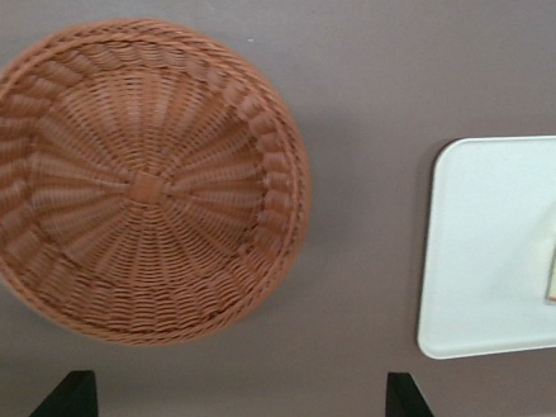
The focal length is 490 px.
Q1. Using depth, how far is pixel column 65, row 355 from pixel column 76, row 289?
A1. 102 millimetres

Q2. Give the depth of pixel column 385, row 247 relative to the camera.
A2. 536 millimetres

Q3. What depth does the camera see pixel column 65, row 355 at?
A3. 523 millimetres

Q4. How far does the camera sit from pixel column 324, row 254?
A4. 528 millimetres

